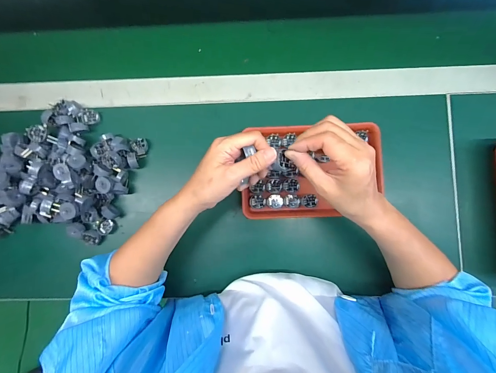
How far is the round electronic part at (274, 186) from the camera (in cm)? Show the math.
Opposite edges: (265, 186), (282, 186)
Real size ≈ 2.9 cm
Apparent size = 282 − 265 = 17 px
Focal length ≈ 260 px
Distance = focal length × real size / apparent size = 260 × 2.9 / 17 = 44.4 cm
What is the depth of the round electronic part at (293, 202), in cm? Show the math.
Opposite edges: (283, 201), (300, 201)
Real size ≈ 2.9 cm
Apparent size = 300 − 283 = 17 px
Distance = focal length × real size / apparent size = 260 × 2.9 / 17 = 44.4 cm
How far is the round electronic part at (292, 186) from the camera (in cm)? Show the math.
Opposite edges: (282, 185), (299, 185)
Real size ≈ 3.1 cm
Apparent size = 299 − 282 = 17 px
Distance = focal length × real size / apparent size = 260 × 3.1 / 17 = 47.4 cm
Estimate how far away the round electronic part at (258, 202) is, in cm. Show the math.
Opposite edges: (249, 202), (266, 202)
Real size ≈ 3.0 cm
Apparent size = 266 − 249 = 17 px
Distance = focal length × real size / apparent size = 260 × 3.0 / 17 = 45.9 cm
